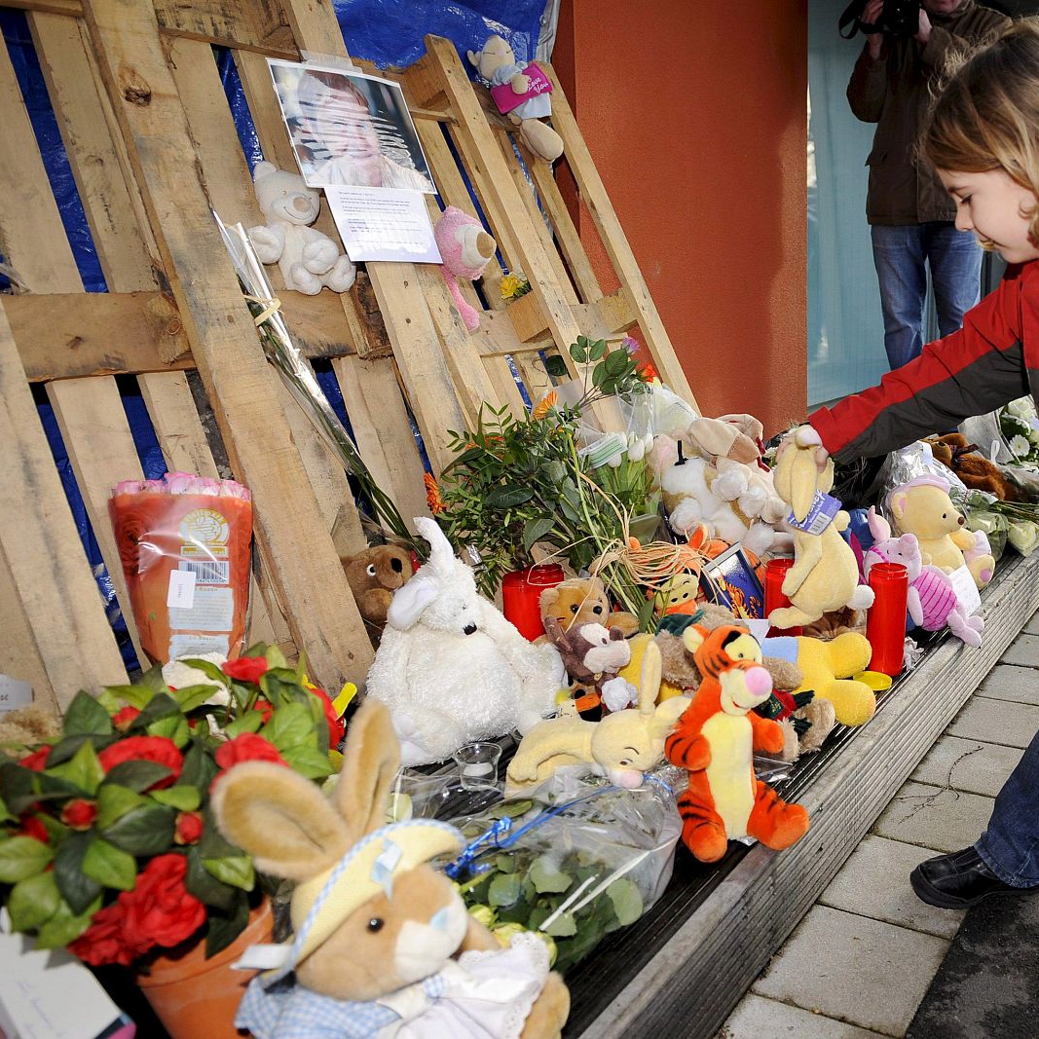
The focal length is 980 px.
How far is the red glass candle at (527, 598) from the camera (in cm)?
243.8
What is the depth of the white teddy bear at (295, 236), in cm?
252.5
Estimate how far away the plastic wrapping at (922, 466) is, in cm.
337.7
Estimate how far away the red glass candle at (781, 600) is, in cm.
253.7
